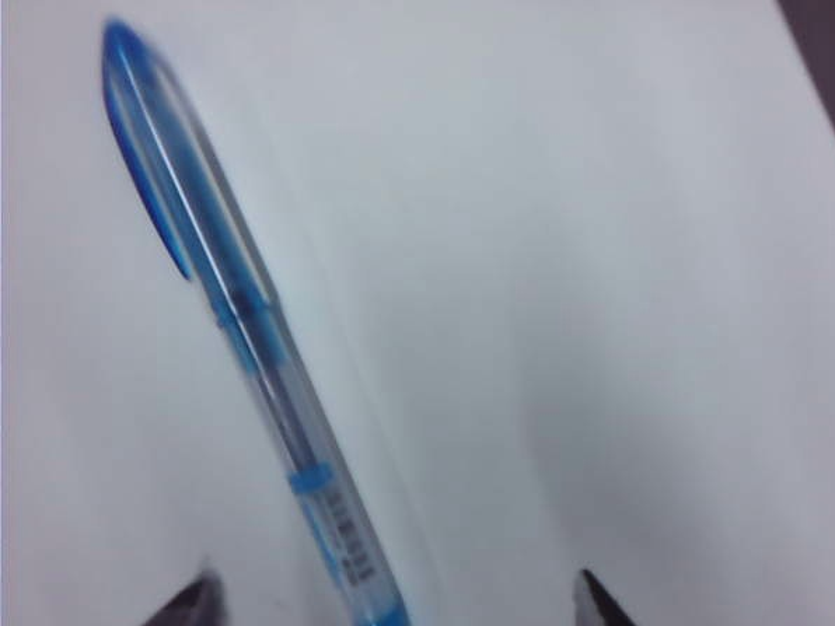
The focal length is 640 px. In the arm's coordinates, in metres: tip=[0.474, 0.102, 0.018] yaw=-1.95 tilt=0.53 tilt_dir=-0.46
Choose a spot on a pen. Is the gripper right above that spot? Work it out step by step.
Pen: at (170, 157)
Going straight down, the gripper lands at: (410, 487)
Error right in the image ~ -0.054 m
Error up in the image ~ 0.074 m
Image right, in the arm's axes = (cos(yaw), sin(yaw)) = (cos(-1.95), sin(-1.95)) = (-0.370, -0.929)
Image up, in the arm's axes = (-sin(yaw), cos(yaw)) = (0.929, -0.370)
Move = error right * image right + error up * image up = -0.054 * (-0.370, -0.929) + 0.074 * (0.929, -0.370) = (0.089, 0.023) m
Target = tip + move = (0.474, 0.102) + (0.089, 0.023) = (0.563, 0.125) m
Length of the move = sqrt(0.089**2 + 0.023**2) = 0.092 m
Lined up (within 0.02 m)? 0.092 >= 0.02, so no
